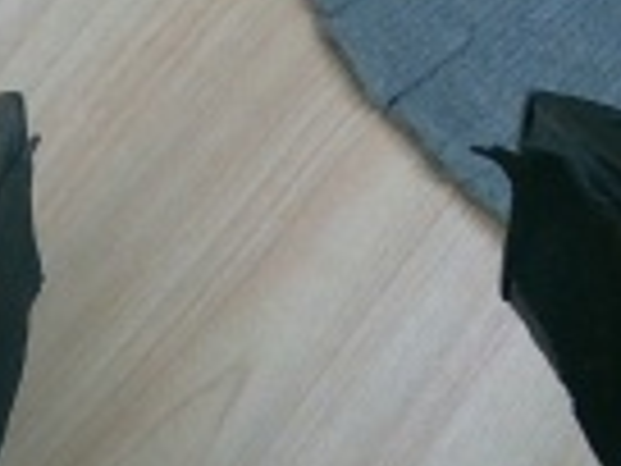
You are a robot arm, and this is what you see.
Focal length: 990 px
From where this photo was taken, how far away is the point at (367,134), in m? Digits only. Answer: 0.224
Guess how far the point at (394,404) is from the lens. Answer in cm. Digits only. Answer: 21.4
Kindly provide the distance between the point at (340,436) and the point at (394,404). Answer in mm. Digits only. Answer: 14
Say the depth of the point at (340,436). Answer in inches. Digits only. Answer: 8.3
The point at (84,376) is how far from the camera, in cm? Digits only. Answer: 19.9
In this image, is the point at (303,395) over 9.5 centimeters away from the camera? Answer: yes
